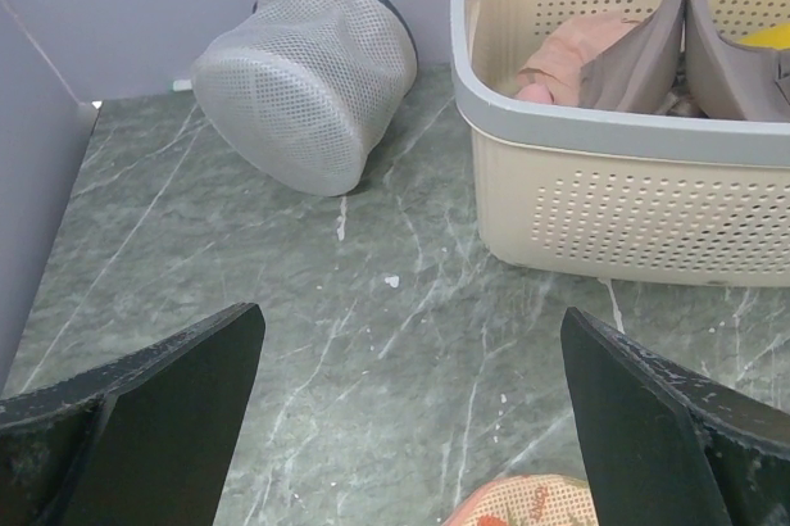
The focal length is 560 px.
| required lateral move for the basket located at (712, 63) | right |
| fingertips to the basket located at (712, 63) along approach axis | 22.2 centimetres |
